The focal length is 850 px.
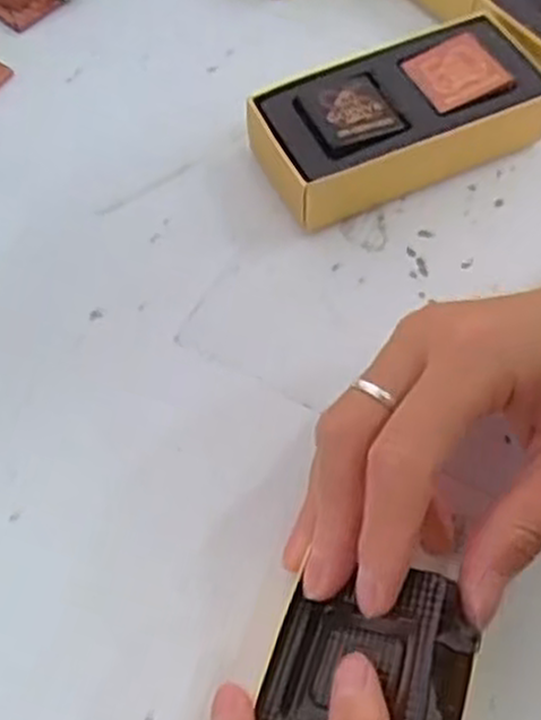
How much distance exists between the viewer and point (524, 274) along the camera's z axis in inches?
13.58

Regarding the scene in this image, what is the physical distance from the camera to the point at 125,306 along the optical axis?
1.105 ft

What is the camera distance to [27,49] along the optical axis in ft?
1.309

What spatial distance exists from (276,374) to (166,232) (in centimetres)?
8.0

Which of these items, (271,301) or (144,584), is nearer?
(144,584)

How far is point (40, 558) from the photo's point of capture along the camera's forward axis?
29.2cm

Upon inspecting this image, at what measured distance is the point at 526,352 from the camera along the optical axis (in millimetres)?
239

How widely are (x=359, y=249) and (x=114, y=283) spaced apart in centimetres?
10.0

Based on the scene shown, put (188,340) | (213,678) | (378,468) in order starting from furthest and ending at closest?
(188,340) > (213,678) > (378,468)

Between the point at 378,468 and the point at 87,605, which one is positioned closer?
the point at 378,468

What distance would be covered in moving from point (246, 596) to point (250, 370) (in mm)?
85

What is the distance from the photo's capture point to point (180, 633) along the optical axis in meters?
0.282

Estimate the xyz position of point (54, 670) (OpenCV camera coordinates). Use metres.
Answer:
(-0.070, 0.101, 0.275)

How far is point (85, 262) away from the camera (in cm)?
34.8

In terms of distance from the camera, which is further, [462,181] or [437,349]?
[462,181]

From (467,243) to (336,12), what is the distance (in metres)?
0.147

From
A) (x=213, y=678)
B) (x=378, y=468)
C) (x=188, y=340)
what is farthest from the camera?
(x=188, y=340)

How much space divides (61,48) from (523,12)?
21.1 cm

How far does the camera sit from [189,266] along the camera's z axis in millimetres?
346

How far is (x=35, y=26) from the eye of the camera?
1.334 ft

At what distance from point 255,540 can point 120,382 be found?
79 mm

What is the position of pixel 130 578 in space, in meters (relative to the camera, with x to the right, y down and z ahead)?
(-0.048, 0.074, 0.291)

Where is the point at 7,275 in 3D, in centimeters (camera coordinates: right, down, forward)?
(-10.8, -3.5, 34.5)
